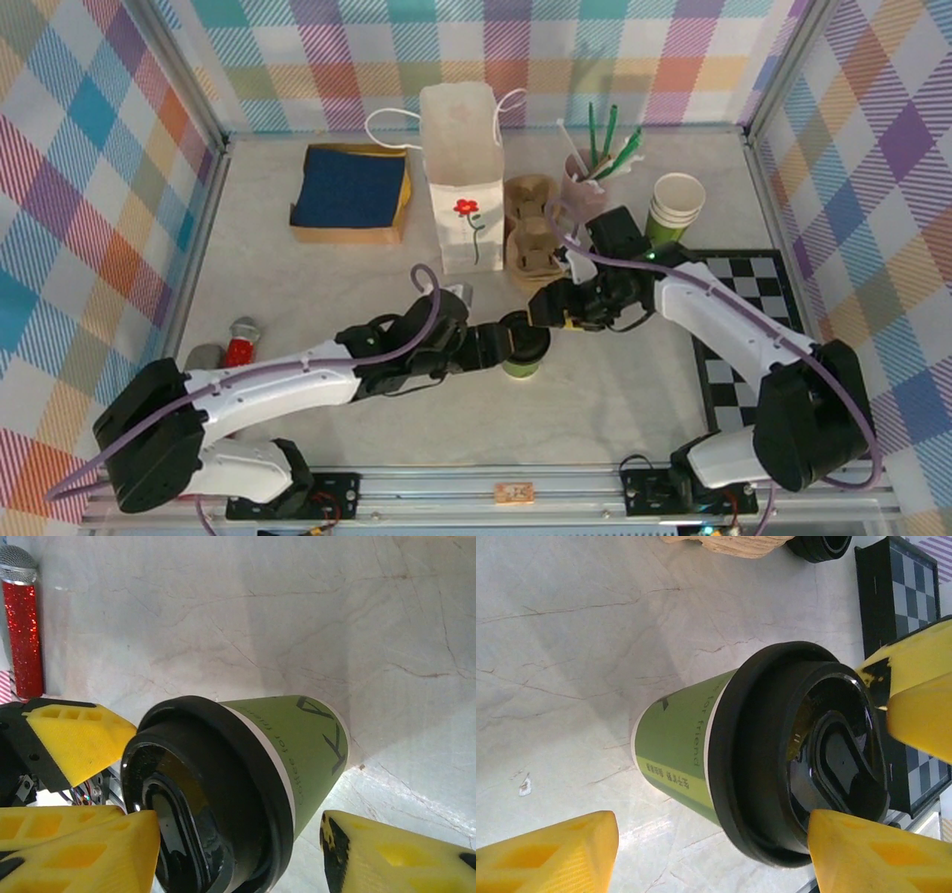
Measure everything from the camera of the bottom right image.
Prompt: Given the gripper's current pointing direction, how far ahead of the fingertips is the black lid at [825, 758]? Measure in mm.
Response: 22 millimetres

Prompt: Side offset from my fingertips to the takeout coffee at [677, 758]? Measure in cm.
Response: 1.4 centimetres left

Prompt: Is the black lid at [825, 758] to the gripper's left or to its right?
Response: right

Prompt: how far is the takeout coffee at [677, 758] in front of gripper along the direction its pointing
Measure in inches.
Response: 1.4 inches

